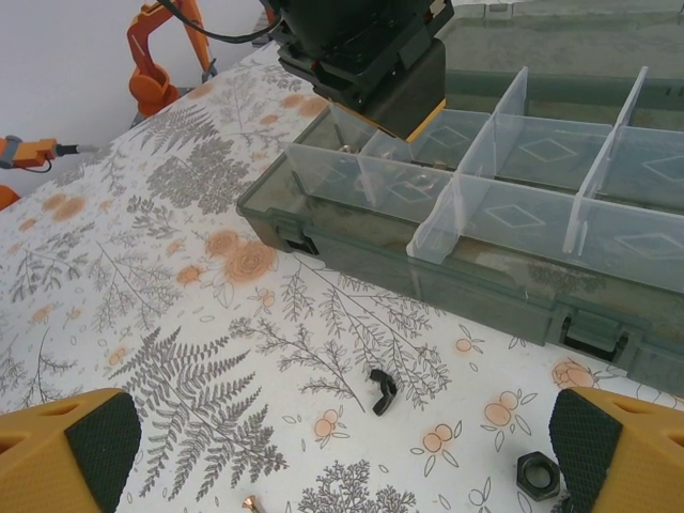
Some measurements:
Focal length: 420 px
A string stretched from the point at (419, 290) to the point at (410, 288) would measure 0.007 metres.
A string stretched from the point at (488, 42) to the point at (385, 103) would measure 0.305 metres.
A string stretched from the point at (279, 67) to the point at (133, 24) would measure 0.221 metres.
